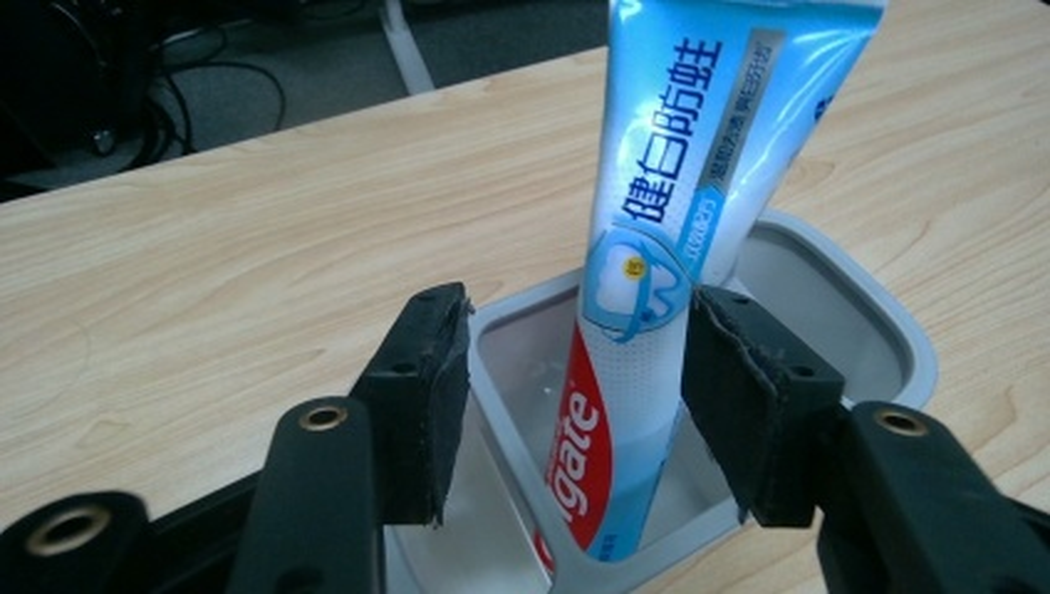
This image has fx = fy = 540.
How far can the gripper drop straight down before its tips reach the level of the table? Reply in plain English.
To bring its tips level with the table, the hand must descend 14.1 centimetres.
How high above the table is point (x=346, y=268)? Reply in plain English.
Point (x=346, y=268) is 0.0 centimetres above the table.
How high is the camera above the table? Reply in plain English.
The lens's height over the table is 24.0 centimetres.
